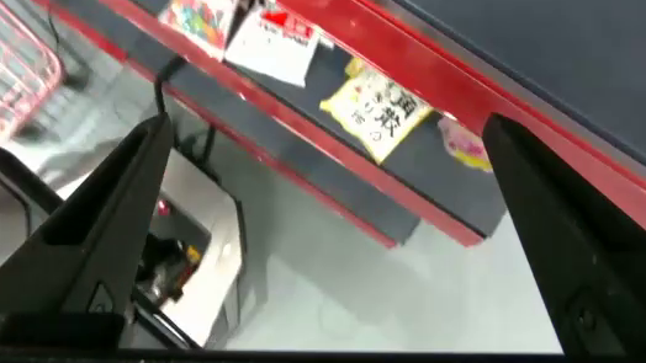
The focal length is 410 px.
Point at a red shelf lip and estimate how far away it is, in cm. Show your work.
Pixel: (434, 71)
Opposite edges: (419, 92), (448, 45)
Size in the image = √((448 - 419)² + (92 - 45)²) = 55 px
True size ≈ 3.4 cm
Depth = focal length × true size / size in the image = 410 × 3.4 / 55 = 25.3 cm
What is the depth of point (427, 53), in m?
0.237
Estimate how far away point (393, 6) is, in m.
0.234
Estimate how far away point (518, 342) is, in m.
1.086
